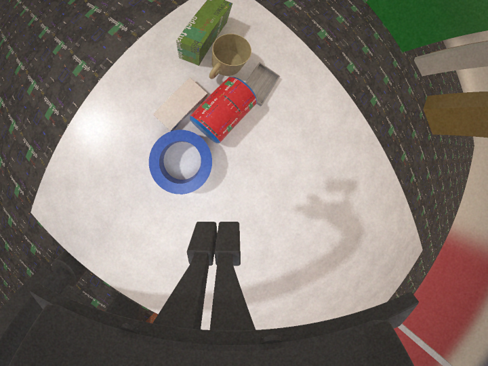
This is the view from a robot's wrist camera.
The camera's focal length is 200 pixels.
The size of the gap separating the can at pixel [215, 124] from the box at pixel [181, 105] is 0.5in.
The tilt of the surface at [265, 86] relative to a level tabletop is 1 deg.
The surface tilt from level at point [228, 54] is 0 deg.
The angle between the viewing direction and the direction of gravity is 17 deg.
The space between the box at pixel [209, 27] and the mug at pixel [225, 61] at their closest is 0.5in.
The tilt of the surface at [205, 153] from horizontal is 0 deg.
